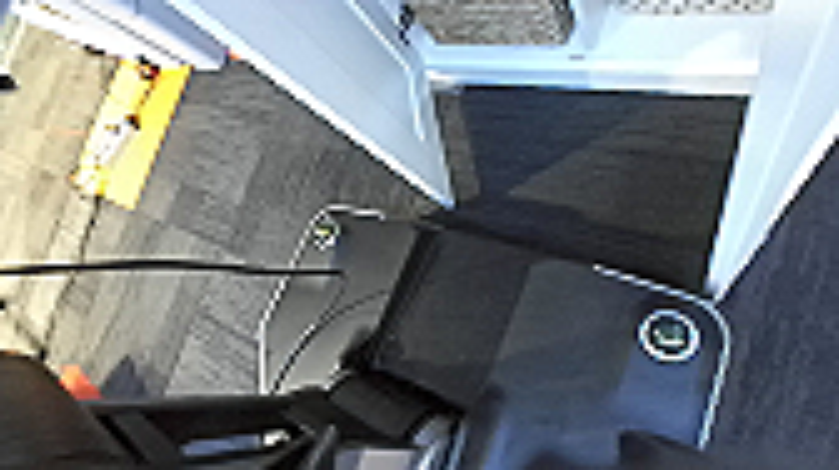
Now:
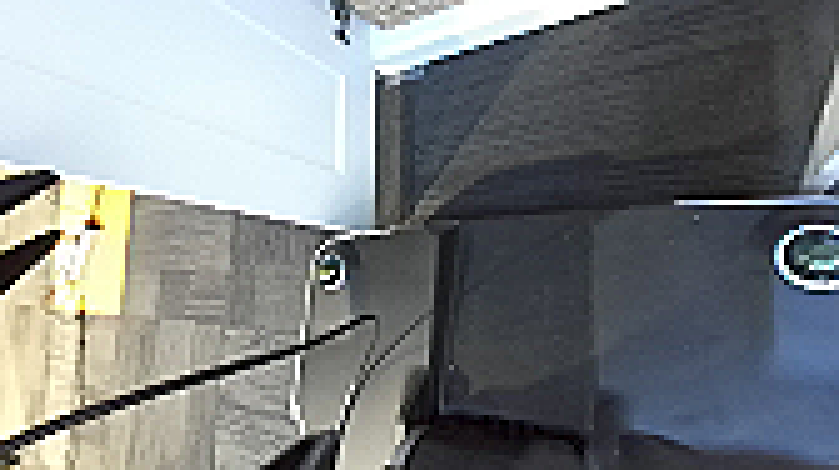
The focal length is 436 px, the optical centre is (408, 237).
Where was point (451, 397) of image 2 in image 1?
[385, 359]
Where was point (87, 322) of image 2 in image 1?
[102, 206]
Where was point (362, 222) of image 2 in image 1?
[366, 201]
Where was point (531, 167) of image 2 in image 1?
[519, 202]
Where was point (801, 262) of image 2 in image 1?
[655, 335]
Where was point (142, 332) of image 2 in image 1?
[149, 231]
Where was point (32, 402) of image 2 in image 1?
[32, 259]
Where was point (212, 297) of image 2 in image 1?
[219, 221]
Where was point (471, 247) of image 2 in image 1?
[441, 250]
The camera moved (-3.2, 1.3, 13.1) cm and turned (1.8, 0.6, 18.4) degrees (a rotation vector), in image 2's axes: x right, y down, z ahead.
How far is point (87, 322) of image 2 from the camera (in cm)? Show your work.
Match in image 1: (102, 206)
Lens distortion: small
Corrected for the turn = (102, 206) rotated by (-1.8, -0.6, -18.4) degrees = (103, 319)
Parallax in x = 103 - 87 = 16 px
Pixels from centre = 103 - 408 = -305 px
Depth = (focal length · move right - pixels from centre · move ahead) / parallax = (436 · (-3.2) - (-305) · 13.1) / 16 = (-1395.2 - (-3995.5)) / 16 = 2600.3 / 16 = 162.5 cm
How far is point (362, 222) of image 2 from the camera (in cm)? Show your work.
Match in image 1: (366, 201)
Lens distortion: small
Corrected for the turn = (366, 201) rotated by (-1.8, -0.6, -18.4) degrees = (354, 230)
Parallax in x = 354 - 362 = -8 px, too small to triangulate
Depth by eye ≈ 87.7 cm
